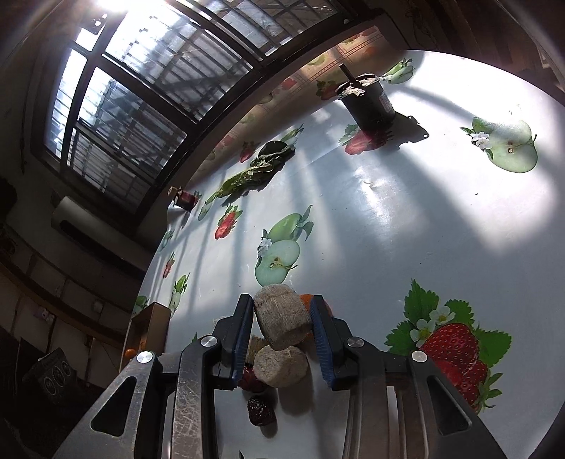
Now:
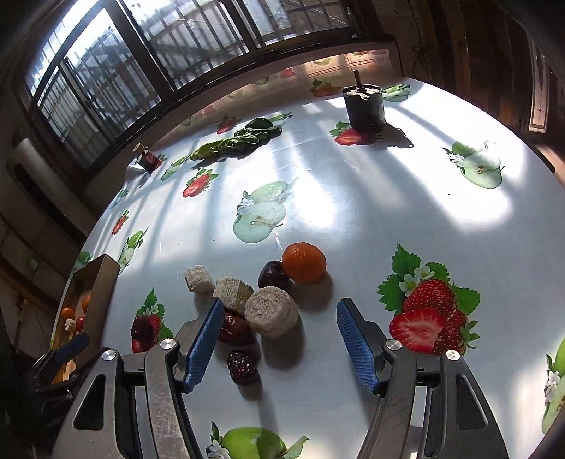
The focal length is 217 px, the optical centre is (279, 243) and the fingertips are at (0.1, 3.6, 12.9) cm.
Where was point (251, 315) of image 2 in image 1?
[257, 371]
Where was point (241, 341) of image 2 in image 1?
[257, 389]
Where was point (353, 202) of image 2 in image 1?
[365, 230]
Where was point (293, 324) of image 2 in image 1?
[302, 376]
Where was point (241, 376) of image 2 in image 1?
[256, 419]
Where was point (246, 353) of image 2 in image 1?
[263, 398]
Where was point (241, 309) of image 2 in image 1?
[253, 362]
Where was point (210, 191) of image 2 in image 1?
[236, 232]
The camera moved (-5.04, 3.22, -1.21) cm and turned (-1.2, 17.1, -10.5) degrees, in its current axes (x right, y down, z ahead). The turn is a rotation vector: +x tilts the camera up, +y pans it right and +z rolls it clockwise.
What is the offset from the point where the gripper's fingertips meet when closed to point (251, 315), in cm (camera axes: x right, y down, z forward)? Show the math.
Match in image 1: (257, 371)
Lens distortion: noticeable, but triangulation still works here
Without the rotation = (257, 371) rotated by (1.2, -17.1, 10.5) degrees = (163, 364)
Parallax in x = 163 − 251 = -88 px
Pixels from centre = 163 − 279 = -116 px
Depth = (focal length × move right − pixels from centre × move ahead) ÷ parallax = (217 × (-5.04) − (-116) × (-1.21)) ÷ (-88) = (-1093.68 − 140.36) ÷ (-88) = -1234.04 ÷ (-88) = 14.0 cm
Right of the camera ≈ -1.9 cm
Down from the camera ≈ 4.8 cm
Offset = (right, down, depth) − fingertips = (-1.9, 4.8, 14.0) − (0.1, 3.6, 12.9) = (-2.0, 1.2, 1.1) cm
Between the fingers? maybe
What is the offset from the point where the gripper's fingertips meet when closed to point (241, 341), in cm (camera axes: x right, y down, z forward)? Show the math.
Match in image 1: (257, 389)
Lens distortion: too large to triangulate
Depth by eye ≈ 13.8 cm
Right of the camera ≈ -2.6 cm
Down from the camera ≈ 6.7 cm
Offset = (right, down, depth) − fingertips = (-2.6, 6.7, 13.8) − (0.1, 3.6, 12.9) = (-2.7, 3.1, 0.9) cm
Between the fingers? no
